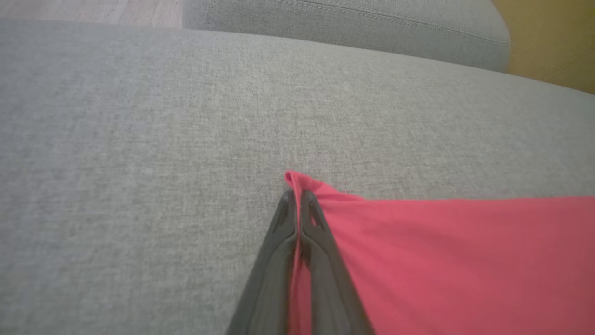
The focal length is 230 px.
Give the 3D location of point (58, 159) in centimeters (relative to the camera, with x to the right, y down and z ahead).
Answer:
(-9.5, -0.7, 8.6)

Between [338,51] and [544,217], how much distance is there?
0.16m

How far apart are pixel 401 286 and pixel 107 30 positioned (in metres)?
0.20

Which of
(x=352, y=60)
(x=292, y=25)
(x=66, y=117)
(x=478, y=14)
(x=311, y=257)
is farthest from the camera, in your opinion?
(x=478, y=14)

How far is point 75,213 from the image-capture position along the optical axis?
78mm

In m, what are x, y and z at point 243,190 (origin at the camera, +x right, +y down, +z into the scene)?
(-0.022, 0.005, 0.093)

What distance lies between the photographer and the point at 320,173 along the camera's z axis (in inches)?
4.09

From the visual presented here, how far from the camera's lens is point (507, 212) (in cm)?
11.0

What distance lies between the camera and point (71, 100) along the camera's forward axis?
0.327ft

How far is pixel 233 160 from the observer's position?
0.10 meters

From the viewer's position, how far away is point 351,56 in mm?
162

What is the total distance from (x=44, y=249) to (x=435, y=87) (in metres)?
0.22

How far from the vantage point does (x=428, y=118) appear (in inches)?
5.50

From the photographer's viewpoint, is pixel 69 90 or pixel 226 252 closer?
pixel 226 252

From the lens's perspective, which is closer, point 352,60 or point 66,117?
point 66,117

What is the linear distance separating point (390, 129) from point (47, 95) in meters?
0.17

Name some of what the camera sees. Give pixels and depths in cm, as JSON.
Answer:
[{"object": "jersey", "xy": [465, 264], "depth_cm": 9.3}]

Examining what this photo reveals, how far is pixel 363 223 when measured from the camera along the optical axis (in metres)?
0.10
